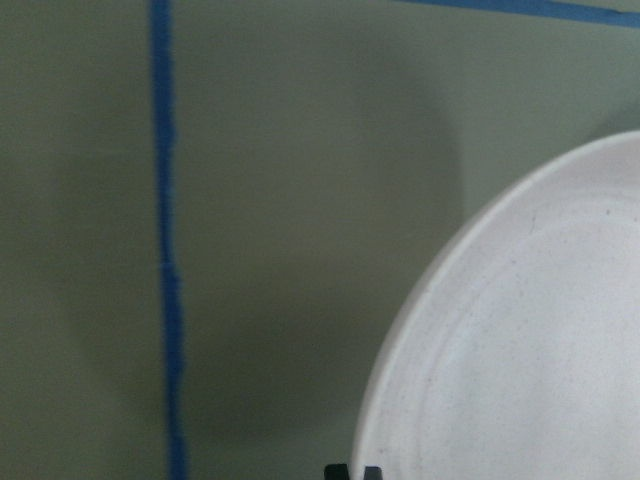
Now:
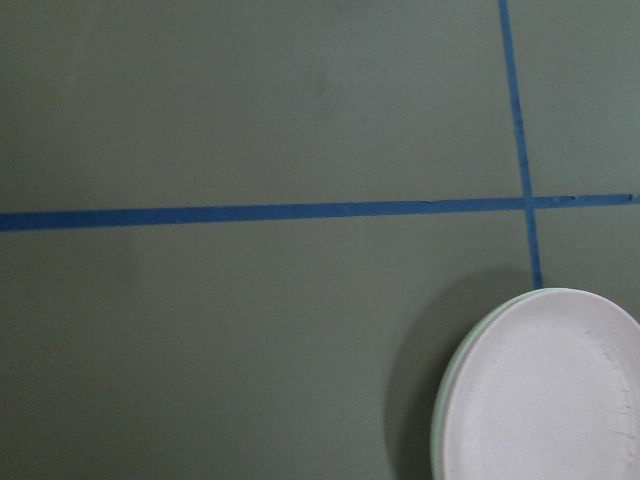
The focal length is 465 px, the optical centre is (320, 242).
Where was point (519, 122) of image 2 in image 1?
out of view
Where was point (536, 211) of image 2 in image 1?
out of view
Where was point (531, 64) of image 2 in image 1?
out of view
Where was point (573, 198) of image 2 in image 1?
out of view
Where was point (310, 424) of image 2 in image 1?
hidden
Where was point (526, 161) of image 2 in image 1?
out of view
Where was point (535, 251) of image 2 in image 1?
out of view
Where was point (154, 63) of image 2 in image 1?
out of view
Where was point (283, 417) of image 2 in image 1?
hidden
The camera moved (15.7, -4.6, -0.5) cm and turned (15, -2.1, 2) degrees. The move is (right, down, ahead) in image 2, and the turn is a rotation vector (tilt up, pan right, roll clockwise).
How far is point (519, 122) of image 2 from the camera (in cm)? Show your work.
In image 1: out of view, so can't triangulate
Depth ≈ 39.2 cm
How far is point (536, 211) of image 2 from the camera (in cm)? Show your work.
In image 1: out of view, so can't triangulate
Depth ≈ 39.2 cm
